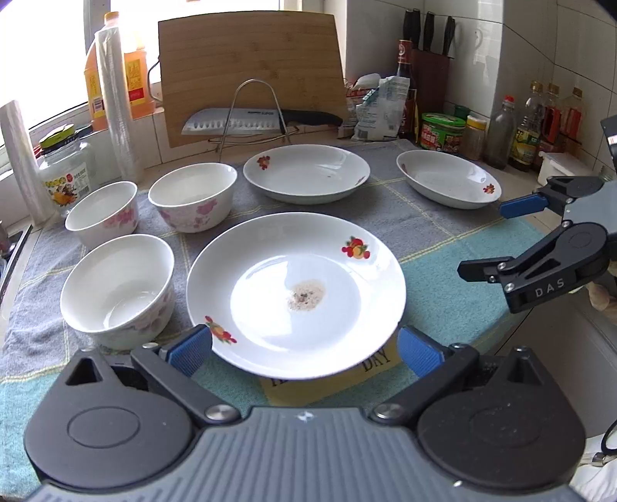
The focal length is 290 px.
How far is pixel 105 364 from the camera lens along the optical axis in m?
0.072

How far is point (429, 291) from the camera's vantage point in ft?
0.867

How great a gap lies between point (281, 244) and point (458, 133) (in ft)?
1.605

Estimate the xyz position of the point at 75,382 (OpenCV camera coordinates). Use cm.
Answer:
(-7.1, 3.8, 6.1)

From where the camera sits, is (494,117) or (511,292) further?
(494,117)

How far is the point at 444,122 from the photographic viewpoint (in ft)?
1.654

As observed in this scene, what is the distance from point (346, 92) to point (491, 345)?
576 mm

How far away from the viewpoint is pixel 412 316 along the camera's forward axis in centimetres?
24.0

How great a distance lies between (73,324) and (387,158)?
1.776ft

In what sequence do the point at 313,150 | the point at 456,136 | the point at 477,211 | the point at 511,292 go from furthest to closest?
1. the point at 456,136
2. the point at 313,150
3. the point at 477,211
4. the point at 511,292

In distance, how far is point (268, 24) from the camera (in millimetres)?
407

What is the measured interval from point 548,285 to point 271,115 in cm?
48.5

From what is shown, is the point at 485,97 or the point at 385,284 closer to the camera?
the point at 385,284

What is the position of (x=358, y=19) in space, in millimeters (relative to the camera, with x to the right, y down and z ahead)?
(123, -559, 489)

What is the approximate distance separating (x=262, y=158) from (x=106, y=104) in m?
0.301

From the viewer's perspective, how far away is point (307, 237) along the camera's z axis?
29.8cm

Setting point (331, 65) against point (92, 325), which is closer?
point (92, 325)

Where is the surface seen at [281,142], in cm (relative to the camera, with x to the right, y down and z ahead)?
(-5.1, -24.9, 57.5)

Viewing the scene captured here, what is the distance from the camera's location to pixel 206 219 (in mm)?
307

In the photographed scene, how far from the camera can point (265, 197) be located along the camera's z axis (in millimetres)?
392

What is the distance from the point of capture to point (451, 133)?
1.683 ft

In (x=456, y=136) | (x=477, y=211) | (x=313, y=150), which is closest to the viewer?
(x=477, y=211)

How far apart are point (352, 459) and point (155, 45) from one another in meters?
0.658
